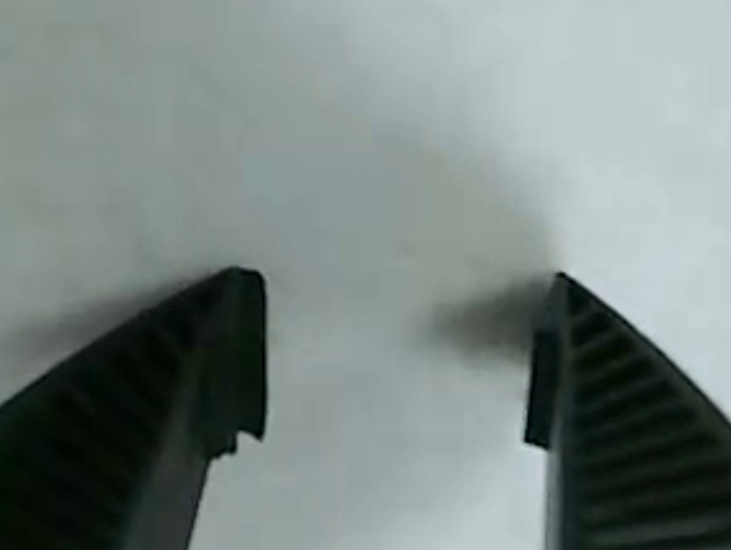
<question>What's the depth of the spot at (143, 21) in this frame?
a: 24.0 cm
b: 11.3 cm</question>
<answer>b</answer>
<question>Camera-to-spot at (205, 21) range?
a: 11.3 cm
b: 7.6 cm</question>
<answer>a</answer>
<question>what's the real distance the spot at (205, 21) to the spot at (261, 184)
a: 1.8 cm
b: 3.8 cm
c: 16.8 cm
d: 8.0 cm</question>
<answer>a</answer>
<question>Which has the larger distance to the camera, the spot at (589, 217) or the spot at (57, 546)?
a: the spot at (57, 546)
b: the spot at (589, 217)</question>
<answer>b</answer>
<question>Can you tell how far the spot at (439, 487) is from the camera?
a: 6.2 cm
b: 13.2 cm
c: 27.9 cm
d: 59.0 cm</question>
<answer>b</answer>
